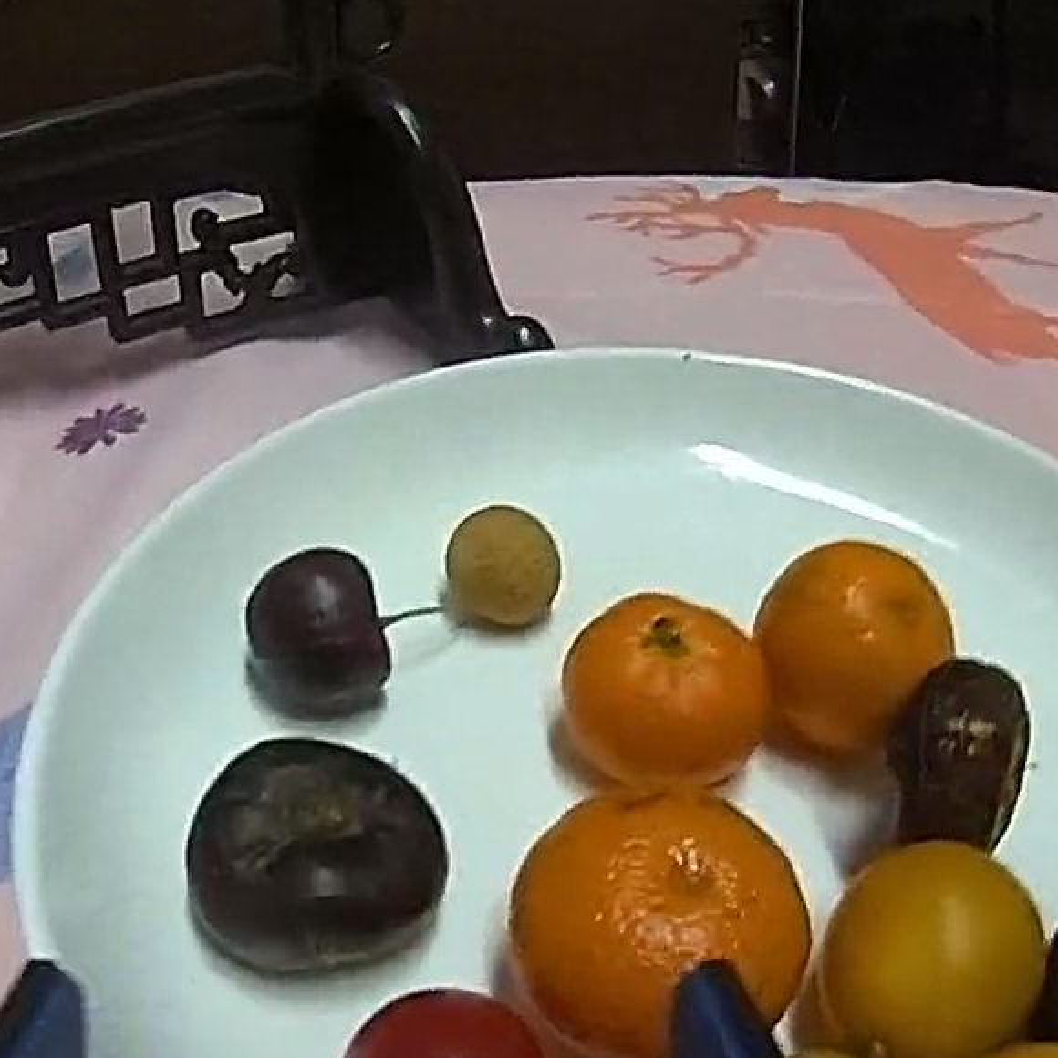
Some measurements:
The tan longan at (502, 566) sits 23 centimetres from the camera.
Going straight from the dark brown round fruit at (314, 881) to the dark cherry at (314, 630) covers 6 centimetres.
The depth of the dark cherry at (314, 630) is 21 centimetres.
